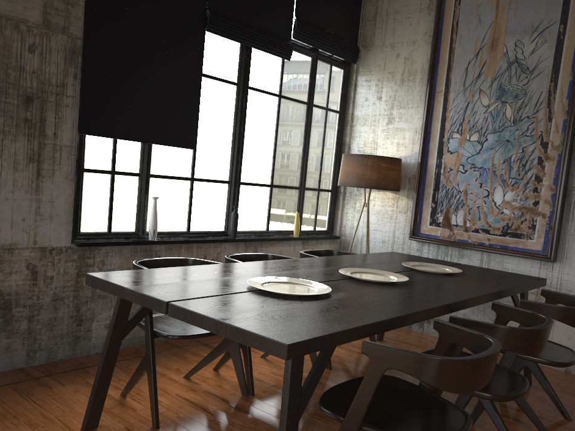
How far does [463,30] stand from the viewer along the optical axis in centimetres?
624

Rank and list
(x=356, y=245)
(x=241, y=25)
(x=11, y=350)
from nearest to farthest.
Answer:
1. (x=11, y=350)
2. (x=241, y=25)
3. (x=356, y=245)

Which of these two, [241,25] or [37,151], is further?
[241,25]

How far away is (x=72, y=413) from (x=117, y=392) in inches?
17.1

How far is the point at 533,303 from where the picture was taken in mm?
3809

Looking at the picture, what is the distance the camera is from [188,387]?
13.6 ft

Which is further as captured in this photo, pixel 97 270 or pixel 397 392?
pixel 97 270

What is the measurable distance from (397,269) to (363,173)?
1865 mm

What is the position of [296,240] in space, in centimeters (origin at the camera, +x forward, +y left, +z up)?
(665, -10, -31)

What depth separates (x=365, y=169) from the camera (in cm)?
625

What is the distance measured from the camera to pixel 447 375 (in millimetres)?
2262

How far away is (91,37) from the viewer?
4.40 metres

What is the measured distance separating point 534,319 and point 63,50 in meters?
3.91

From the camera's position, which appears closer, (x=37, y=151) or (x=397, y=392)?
(x=397, y=392)

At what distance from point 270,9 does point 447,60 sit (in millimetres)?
2131

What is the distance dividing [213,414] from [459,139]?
4.19m

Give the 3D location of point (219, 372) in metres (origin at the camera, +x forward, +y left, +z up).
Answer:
(4.53, 0.57, -1.33)

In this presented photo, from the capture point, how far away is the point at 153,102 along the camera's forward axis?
4.91 meters

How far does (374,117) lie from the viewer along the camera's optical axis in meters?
7.04

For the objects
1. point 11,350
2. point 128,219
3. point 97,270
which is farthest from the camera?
point 128,219

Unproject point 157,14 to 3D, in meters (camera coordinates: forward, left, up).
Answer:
(4.84, 1.16, 1.78)

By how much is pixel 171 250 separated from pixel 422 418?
3.22 metres

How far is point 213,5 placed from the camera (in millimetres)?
5304
